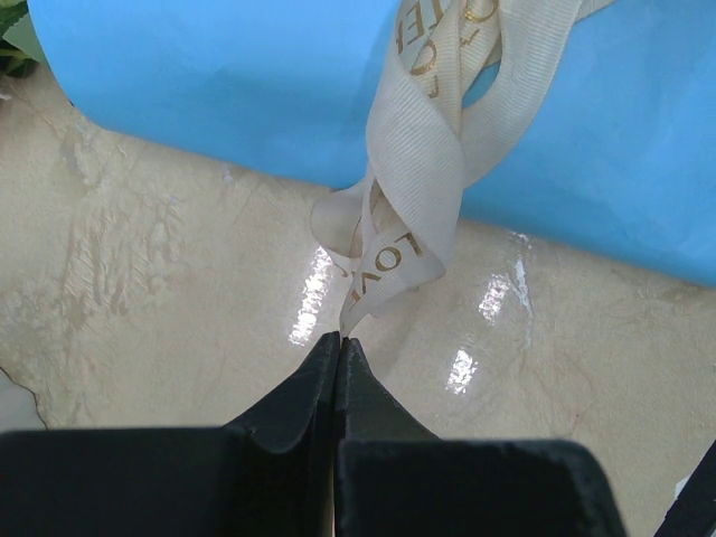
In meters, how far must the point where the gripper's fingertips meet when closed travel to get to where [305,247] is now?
0.078

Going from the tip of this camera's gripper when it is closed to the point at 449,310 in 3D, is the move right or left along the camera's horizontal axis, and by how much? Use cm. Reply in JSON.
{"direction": "right", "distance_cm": 4.9}

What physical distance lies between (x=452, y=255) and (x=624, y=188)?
8.0 cm

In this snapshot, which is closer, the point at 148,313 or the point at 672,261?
the point at 672,261

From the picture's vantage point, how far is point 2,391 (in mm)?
245

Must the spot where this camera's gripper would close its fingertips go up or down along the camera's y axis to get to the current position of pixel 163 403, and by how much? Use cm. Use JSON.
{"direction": "down", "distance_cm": 5.0}

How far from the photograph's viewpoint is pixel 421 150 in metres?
0.115

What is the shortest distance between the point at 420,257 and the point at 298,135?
0.067m

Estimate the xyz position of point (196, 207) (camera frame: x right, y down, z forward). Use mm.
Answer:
(-84, -32, 216)

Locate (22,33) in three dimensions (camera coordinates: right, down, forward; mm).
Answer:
(-136, -95, 172)

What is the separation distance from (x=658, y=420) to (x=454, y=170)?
0.184 metres

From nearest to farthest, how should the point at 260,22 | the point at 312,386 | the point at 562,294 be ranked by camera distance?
the point at 312,386, the point at 260,22, the point at 562,294

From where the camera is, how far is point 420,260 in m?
0.135

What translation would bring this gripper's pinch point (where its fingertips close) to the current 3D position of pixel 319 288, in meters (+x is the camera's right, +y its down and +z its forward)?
(-0.015, -0.016, 0.071)

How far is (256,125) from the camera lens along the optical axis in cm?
16.2

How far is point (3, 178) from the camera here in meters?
0.225

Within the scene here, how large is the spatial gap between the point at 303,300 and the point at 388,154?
119 mm

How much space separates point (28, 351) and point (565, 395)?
0.297 metres

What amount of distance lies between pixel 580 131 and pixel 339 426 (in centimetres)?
11.9

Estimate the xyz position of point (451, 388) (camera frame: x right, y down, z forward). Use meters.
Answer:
(0.044, 0.060, 0.223)

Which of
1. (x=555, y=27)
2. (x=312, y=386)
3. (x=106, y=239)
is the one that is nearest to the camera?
(x=312, y=386)

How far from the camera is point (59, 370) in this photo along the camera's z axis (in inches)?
9.83

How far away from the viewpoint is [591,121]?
13.6 centimetres

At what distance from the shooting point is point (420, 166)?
0.116 m

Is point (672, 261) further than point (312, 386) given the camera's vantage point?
Yes

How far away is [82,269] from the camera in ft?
0.762

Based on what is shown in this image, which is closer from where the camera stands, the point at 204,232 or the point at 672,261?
the point at 672,261
